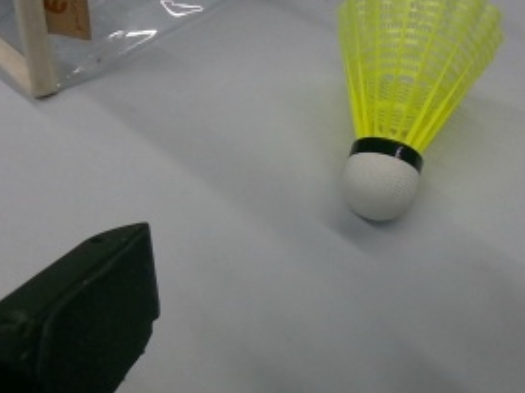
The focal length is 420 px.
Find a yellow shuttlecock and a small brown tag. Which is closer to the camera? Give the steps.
Yellow shuttlecock: at (419, 27), depth ~ 14.1 cm
Small brown tag: at (67, 23), depth ~ 17.8 cm
Depths: 14.1 < 17.8
Answer: yellow shuttlecock
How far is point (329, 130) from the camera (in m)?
0.180
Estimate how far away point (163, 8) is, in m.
0.233
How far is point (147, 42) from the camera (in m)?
0.215
